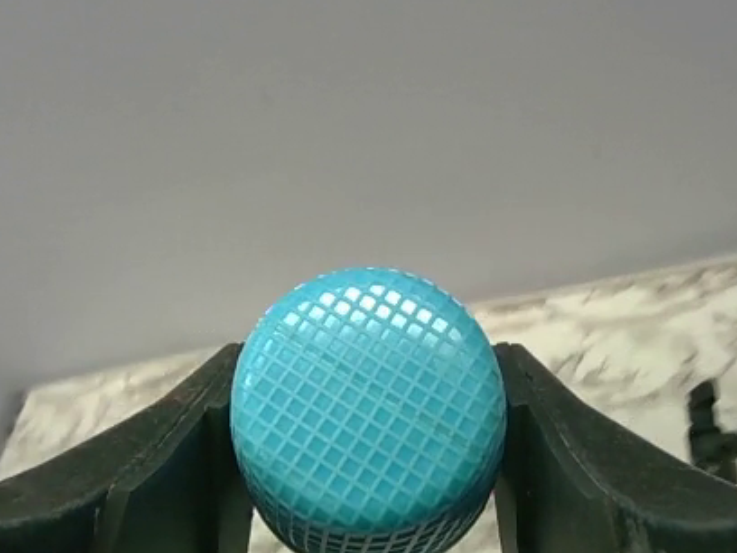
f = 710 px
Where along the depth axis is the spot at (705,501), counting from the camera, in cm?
Estimated at 6.5 centimetres.
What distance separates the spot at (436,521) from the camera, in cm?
Approximately 9.3 centimetres.
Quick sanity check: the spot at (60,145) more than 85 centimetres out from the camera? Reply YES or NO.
NO
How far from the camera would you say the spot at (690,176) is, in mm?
About 615 millimetres.
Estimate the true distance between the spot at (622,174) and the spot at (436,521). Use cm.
Around 58.5 centimetres.
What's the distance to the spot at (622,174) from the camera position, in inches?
Around 24.5 inches.
